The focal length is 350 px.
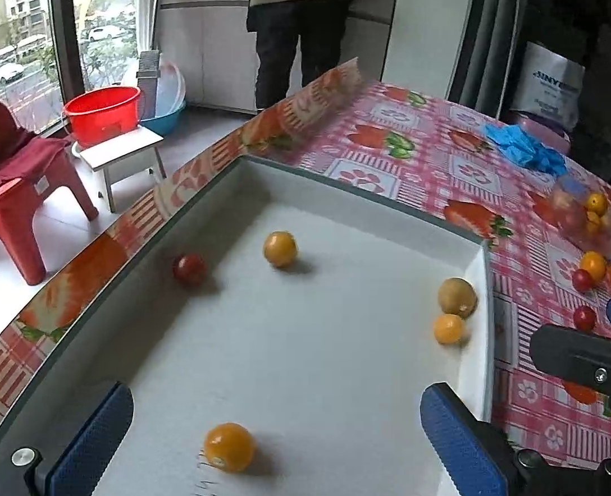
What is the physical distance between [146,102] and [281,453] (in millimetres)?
1706

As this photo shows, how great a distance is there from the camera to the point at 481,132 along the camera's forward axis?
0.551 meters

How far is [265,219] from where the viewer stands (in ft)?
0.901

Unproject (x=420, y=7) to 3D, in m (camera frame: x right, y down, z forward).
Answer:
(0.447, -0.907, 1.018)

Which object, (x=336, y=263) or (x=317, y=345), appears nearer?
(x=317, y=345)

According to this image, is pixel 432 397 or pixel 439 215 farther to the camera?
pixel 439 215

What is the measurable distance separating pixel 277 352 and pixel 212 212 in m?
0.124

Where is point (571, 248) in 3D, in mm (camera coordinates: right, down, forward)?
(327, -10, 333)

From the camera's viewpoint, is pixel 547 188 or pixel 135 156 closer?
pixel 547 188

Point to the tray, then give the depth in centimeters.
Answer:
(488,327), 18.7 centimeters

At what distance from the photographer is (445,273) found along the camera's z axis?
260 mm

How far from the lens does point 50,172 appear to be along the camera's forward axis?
82.0 cm

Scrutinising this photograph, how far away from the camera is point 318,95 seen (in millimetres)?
479

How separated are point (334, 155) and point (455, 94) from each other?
1125 millimetres

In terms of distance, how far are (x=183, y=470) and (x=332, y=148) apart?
1.161 ft

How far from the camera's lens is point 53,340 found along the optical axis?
0.161 m

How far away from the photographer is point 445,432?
0.086 metres

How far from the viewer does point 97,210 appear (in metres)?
1.100
